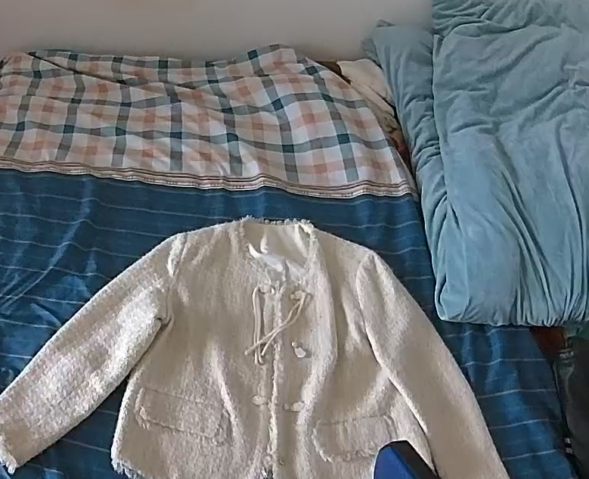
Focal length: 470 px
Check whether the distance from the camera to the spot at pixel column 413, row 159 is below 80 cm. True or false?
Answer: false
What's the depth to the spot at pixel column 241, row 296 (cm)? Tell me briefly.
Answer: It's about 87.0 cm away.
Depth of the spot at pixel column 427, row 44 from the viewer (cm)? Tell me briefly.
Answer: About 125.8 cm from the camera.
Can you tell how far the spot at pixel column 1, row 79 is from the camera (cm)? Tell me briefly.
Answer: 117.5 cm or so.
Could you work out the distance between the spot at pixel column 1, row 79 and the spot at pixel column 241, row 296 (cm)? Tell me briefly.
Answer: Somewhere around 105.5 cm.
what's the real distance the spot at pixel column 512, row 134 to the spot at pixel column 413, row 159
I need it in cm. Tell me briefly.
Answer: I get 28.7 cm.
